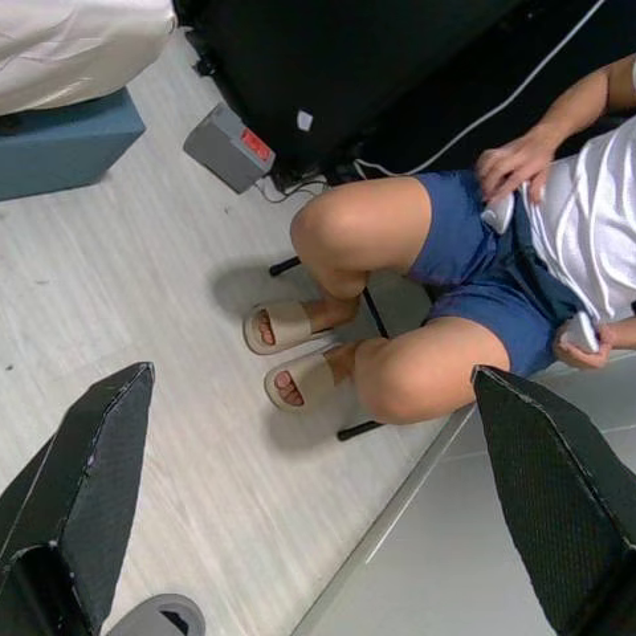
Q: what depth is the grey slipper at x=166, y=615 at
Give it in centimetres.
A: 80.7 cm
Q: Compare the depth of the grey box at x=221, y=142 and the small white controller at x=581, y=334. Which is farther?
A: the grey box
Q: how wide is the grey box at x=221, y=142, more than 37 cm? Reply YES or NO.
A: NO
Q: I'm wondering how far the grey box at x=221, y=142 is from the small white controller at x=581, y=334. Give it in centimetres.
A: 77.9 cm
